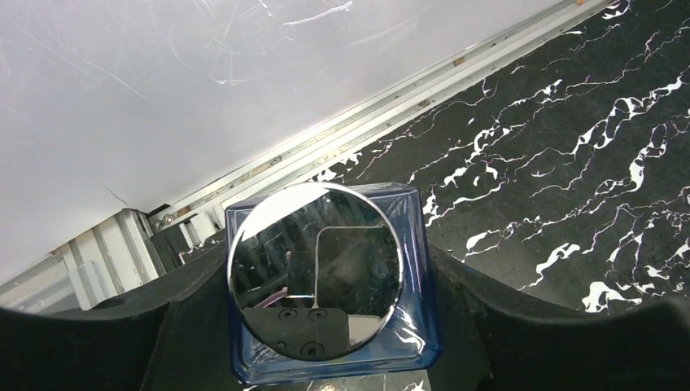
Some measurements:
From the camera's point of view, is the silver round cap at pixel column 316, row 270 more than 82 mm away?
Yes.

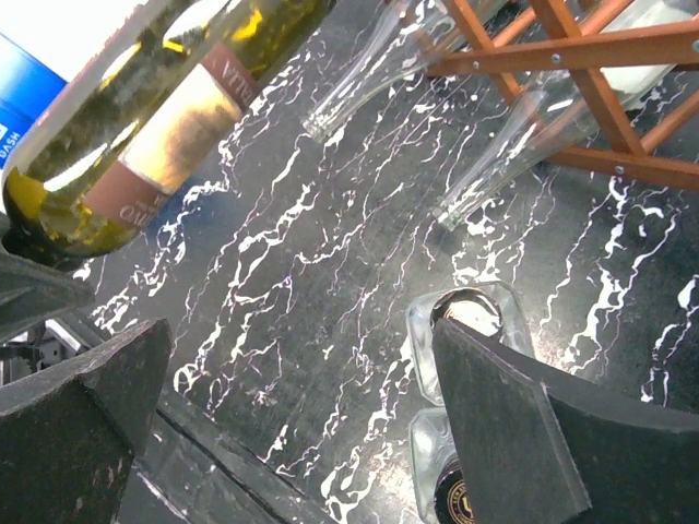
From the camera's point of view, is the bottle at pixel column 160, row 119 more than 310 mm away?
No.

